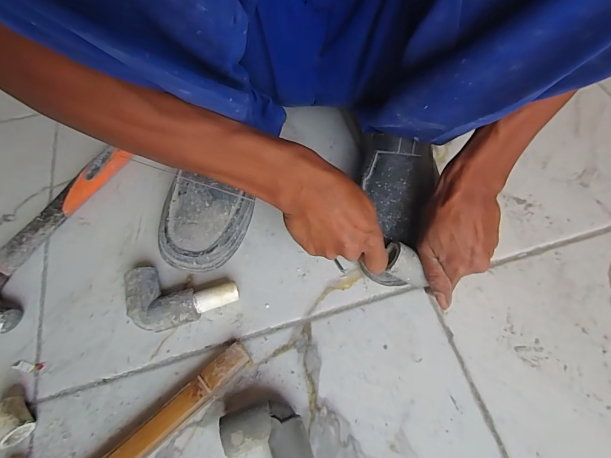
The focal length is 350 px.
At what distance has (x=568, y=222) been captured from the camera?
16.40 inches

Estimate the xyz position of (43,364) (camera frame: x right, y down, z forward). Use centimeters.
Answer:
(-26.0, 13.5, 35.8)

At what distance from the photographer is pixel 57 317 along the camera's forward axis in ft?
1.247

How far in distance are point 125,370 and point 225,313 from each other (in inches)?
4.23

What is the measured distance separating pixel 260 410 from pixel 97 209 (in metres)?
0.314

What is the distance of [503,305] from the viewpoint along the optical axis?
376 mm

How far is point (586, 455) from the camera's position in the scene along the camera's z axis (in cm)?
30.9

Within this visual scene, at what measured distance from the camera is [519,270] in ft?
1.298

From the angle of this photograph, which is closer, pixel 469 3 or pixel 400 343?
pixel 469 3

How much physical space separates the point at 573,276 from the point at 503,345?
4.84 inches

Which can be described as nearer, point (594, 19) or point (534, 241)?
point (594, 19)

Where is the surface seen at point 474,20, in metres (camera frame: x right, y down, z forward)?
(0.086, -0.106, 0.172)

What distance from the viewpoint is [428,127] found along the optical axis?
0.290 m

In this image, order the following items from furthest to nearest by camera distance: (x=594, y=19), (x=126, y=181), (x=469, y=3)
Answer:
(x=126, y=181) → (x=469, y=3) → (x=594, y=19)

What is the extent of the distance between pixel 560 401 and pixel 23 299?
55.6cm

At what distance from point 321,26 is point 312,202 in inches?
5.62

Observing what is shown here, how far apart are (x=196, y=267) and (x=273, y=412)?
0.515ft

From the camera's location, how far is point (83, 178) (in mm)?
429

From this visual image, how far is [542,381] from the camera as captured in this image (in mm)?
338

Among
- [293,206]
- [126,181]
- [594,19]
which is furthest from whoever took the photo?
[126,181]

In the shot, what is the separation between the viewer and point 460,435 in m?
0.318

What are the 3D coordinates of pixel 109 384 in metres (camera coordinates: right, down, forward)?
(-0.190, 0.150, 0.348)

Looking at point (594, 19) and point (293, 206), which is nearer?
point (594, 19)
